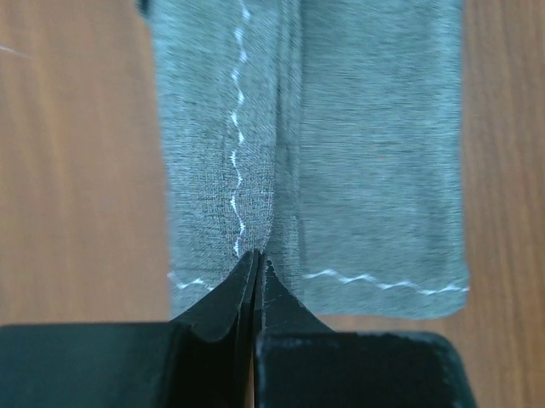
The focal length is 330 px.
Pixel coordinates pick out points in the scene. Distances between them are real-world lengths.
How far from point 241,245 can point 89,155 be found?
0.115m

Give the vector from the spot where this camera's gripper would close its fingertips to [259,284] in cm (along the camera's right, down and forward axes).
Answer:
(0.2, 0.0, -4.3)

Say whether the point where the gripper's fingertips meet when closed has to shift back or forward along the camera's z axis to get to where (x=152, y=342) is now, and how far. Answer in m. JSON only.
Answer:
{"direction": "back", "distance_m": 0.116}

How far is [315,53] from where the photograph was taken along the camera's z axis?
186 millimetres

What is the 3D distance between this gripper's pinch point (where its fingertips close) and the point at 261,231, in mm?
28

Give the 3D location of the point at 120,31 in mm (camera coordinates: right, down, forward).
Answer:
(-95, -106, 198)

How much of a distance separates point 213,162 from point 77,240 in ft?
0.350

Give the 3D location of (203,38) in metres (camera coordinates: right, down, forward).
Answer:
(-0.040, -0.091, 0.178)

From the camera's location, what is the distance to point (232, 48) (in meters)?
0.177

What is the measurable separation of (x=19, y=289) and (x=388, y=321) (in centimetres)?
23.7

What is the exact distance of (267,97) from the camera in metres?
0.177

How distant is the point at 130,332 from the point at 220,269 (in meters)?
0.149

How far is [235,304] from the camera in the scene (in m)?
0.088

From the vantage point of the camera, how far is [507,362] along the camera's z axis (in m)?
0.196

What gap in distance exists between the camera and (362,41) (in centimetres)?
18.4

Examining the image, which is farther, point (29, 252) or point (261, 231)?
point (29, 252)

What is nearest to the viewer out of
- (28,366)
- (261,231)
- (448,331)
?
(28,366)

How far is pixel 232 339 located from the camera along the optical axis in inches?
2.37

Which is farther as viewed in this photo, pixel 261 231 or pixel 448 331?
pixel 448 331

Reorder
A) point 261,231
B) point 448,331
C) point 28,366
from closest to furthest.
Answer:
point 28,366
point 261,231
point 448,331

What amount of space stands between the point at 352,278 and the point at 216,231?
8.1 cm

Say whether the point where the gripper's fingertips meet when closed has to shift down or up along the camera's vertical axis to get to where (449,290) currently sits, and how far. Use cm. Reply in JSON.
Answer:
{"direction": "down", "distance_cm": 2.2}

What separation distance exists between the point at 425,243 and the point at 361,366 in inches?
6.70

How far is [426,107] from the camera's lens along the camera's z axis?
18.0 centimetres

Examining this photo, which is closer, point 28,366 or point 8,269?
point 28,366

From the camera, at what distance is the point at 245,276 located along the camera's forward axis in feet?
0.366

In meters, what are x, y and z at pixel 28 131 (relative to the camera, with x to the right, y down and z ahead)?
(-0.157, -0.048, 0.207)
